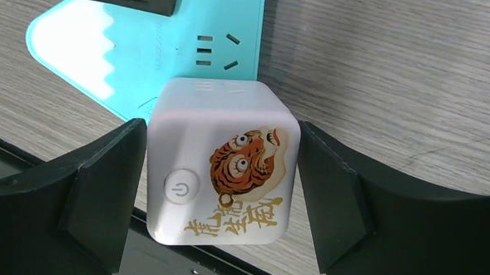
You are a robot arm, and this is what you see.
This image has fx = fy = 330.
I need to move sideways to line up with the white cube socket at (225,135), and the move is 3mm to the right.
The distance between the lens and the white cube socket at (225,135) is 117mm.
